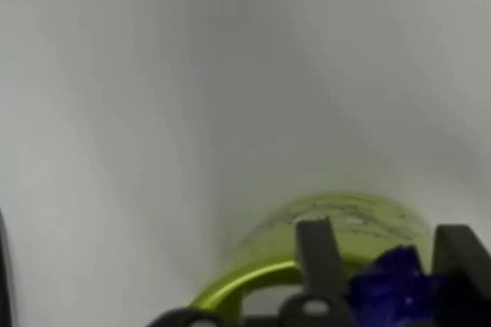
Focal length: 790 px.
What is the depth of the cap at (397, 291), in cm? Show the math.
Actual size ~ 1.7 cm
Edge pixels: (381, 256), (412, 325)
Apparent size = sqrt((412 - 381)**2 + (325 - 256)**2) = 76 px
Depth = focal length * actual size / apparent size = 790 * 1.7 / 76 = 17.7 cm
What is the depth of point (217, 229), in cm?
29.3
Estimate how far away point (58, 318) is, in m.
0.310
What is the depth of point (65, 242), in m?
0.304
